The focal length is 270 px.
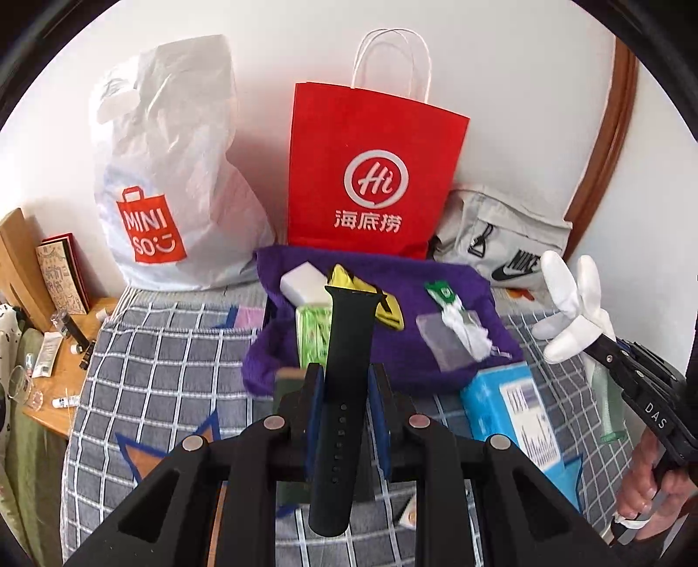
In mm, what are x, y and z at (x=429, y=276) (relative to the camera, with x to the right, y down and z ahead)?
(140, -44, 425)

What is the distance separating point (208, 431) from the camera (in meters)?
0.225

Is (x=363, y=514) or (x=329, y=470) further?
(x=363, y=514)

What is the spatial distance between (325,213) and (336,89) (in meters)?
0.172

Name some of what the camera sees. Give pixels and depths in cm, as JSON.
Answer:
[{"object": "black strap", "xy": [345, 383], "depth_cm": 12.3}, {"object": "purple cloth", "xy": [436, 288], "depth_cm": 41.8}]

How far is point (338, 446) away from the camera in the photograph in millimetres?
111

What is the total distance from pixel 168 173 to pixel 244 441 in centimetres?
25.3

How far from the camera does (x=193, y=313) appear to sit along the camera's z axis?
1.039 ft

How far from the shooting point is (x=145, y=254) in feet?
0.847

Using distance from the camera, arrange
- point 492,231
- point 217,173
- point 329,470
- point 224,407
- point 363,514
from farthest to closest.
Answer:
point 492,231
point 224,407
point 217,173
point 363,514
point 329,470

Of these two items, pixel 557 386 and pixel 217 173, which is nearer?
pixel 217 173

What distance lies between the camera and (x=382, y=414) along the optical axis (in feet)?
0.282

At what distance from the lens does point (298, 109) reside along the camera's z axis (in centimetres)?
24.7

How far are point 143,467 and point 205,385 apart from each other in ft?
0.408

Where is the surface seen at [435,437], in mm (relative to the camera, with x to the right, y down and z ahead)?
(27, 41, 71)

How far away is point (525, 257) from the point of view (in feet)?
1.374

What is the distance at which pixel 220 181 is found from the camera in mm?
236

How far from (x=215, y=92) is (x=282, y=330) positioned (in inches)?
10.51
